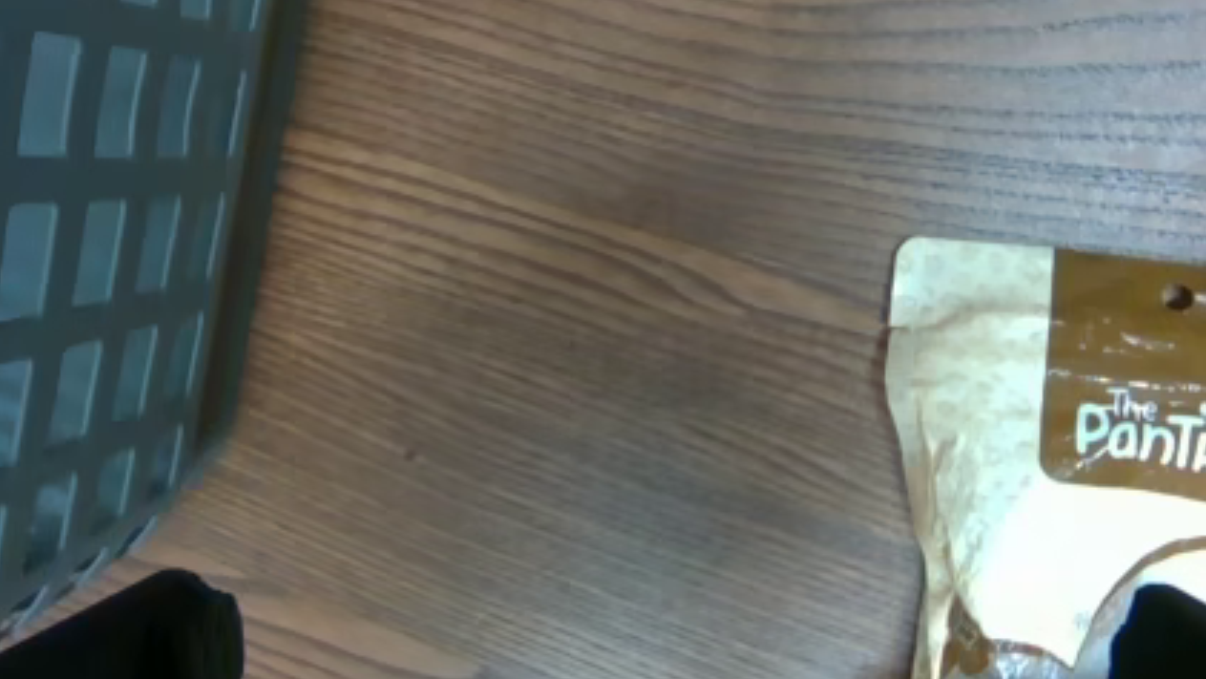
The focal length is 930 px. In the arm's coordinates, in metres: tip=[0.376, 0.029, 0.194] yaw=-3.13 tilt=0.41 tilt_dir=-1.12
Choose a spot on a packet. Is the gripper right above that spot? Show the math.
Packet: at (1187, 425)
Going straight down, the gripper lands at: (779, 354)
Error right in the image ≈ 0.110 m
Error up in the image ≈ -0.011 m
Image right, in the arm's axes = (cos(yaw), sin(yaw)) = (cos(-3.13), sin(-3.13)) = (-1.000, -0.012)
Image up, in the arm's axes = (-sin(yaw), cos(yaw)) = (0.012, -1.000)
Move = error right × image right + error up × image up = 0.110 × (-1.000, -0.012) + (-0.011) × (0.012, -1.000) = (-0.110, 0.010) m
Goal = tip + move = (0.376, 0.029) + (-0.110, 0.010) = (0.266, 0.039) m
Distance to move = √((-0.110)² + 0.010²) = 0.110 m
Lined up (within 0.02 m)? 0.110 ≥ 0.02, so no
